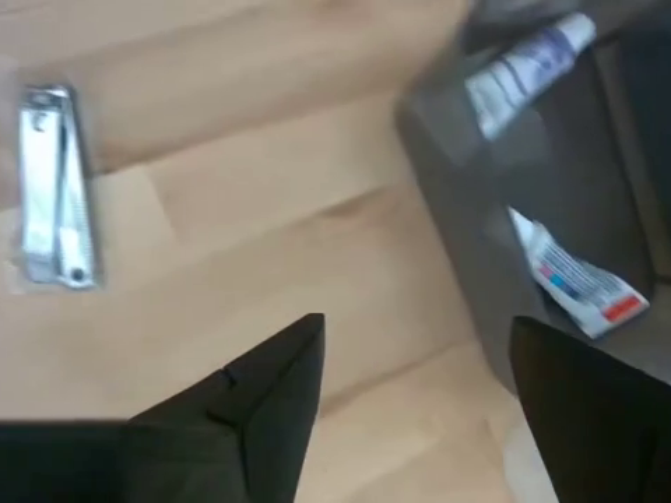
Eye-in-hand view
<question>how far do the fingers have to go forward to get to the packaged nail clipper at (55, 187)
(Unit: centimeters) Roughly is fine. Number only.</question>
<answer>8</answer>
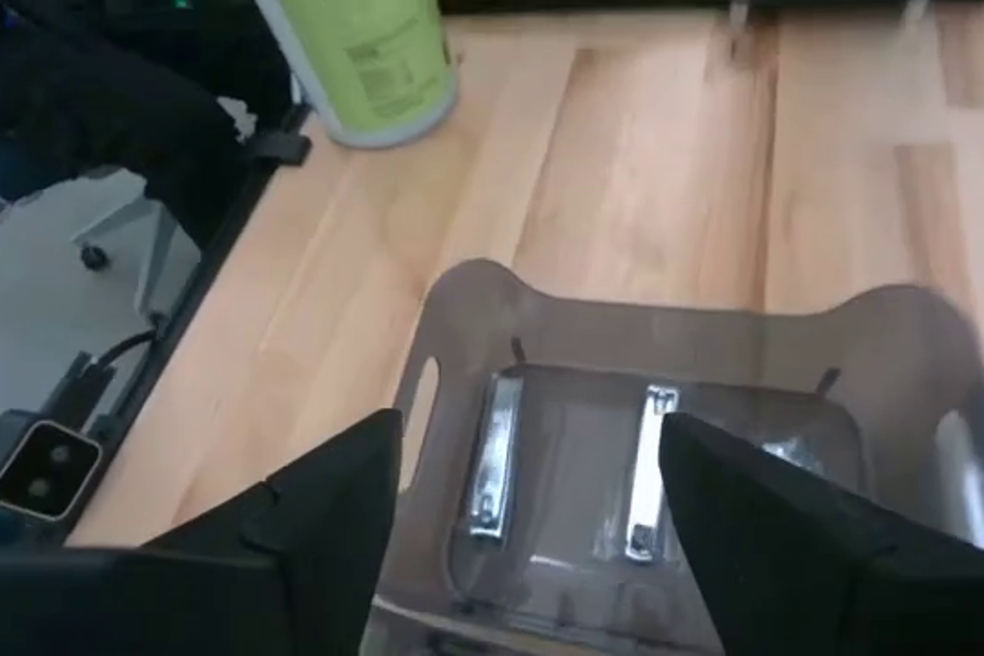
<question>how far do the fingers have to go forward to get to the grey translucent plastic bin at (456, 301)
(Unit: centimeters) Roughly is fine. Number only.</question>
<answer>15</answer>
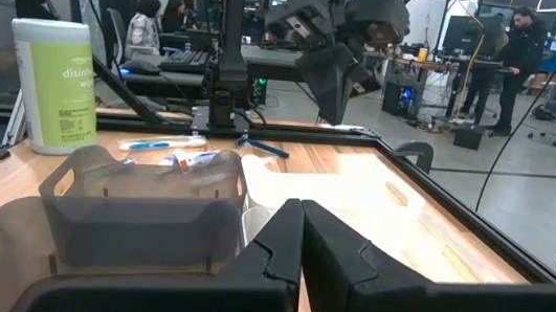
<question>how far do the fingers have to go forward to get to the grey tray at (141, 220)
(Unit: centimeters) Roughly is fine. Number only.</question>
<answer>19</answer>
